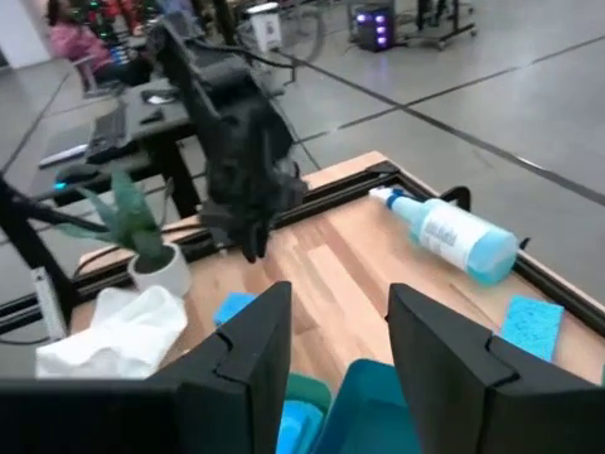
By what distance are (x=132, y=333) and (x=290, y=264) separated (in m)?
0.30

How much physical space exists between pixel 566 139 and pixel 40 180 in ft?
9.54

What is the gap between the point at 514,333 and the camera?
0.54 metres

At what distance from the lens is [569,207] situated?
82.99 inches

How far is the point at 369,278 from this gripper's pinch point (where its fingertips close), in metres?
0.61

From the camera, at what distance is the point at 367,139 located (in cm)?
317.0

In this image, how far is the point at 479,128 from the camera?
300.0 cm

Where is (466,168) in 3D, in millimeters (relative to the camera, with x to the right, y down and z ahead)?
(1039, -370, 2592)

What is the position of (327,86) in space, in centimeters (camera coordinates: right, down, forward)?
(26.5, -151.2, 442.7)

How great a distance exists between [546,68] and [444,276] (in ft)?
12.61

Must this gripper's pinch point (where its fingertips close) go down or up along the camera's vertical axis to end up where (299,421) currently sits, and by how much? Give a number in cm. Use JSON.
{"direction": "down", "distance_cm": 21.9}

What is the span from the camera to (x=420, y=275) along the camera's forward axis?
0.69 meters

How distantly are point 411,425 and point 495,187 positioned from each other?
85.69 inches

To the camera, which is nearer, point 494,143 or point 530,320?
point 530,320

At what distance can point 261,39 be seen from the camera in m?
5.83

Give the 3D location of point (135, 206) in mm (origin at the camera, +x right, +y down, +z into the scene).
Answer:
(-276, -34, 678)

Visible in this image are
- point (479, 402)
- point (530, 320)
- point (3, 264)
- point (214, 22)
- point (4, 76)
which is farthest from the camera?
point (4, 76)

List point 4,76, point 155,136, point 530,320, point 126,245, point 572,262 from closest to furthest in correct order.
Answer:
point 530,320 → point 126,245 → point 155,136 → point 572,262 → point 4,76

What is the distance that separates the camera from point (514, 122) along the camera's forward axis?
2.95 m

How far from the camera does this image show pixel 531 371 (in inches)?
2.38

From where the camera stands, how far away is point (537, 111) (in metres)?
3.03

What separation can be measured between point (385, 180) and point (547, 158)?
82.42 inches

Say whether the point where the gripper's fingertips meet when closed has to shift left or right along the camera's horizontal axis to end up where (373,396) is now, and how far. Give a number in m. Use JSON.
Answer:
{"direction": "right", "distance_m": 0.080}

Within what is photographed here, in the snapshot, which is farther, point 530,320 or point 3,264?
point 3,264

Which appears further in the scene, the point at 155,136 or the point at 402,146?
the point at 402,146

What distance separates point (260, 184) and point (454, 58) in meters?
4.52

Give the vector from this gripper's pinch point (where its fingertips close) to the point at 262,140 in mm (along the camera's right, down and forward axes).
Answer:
(-57, -121, 376)
